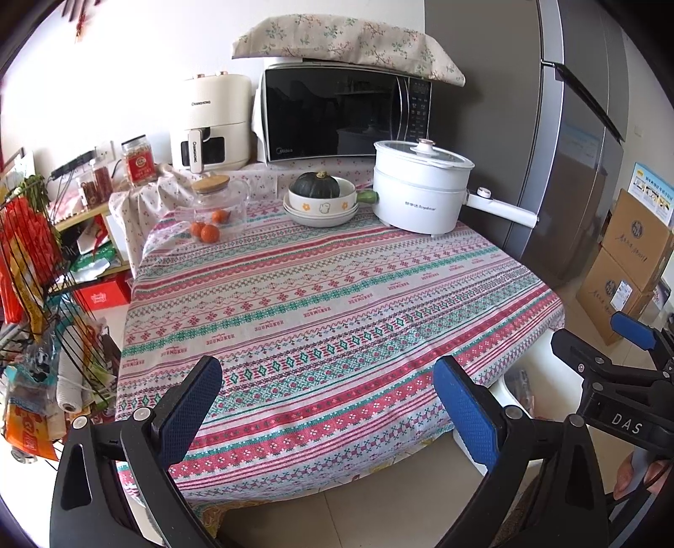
The estimated depth of pixel (157, 319) from the camera is 33.6cm.
The estimated depth of pixel (411, 294) from the camera is 39.6cm.
The estimated depth of pixel (155, 288) from the camera is 38.7cm.
The estimated depth of pixel (457, 358) from the camera is 29.8cm.
